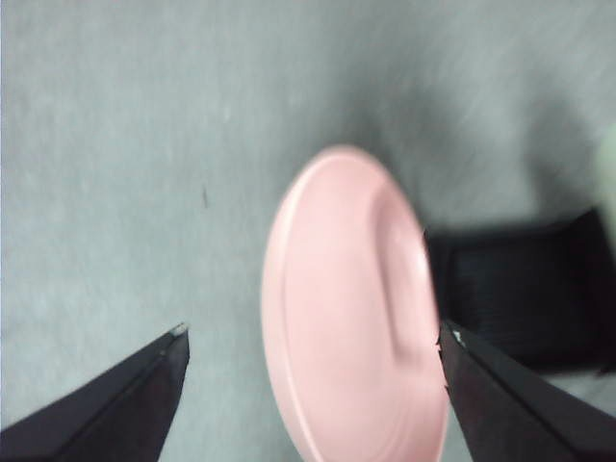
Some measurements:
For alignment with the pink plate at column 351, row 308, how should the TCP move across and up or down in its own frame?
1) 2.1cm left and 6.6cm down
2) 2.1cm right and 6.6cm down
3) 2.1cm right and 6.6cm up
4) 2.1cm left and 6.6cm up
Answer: 2
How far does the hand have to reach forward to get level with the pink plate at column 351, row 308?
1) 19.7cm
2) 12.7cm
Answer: 2
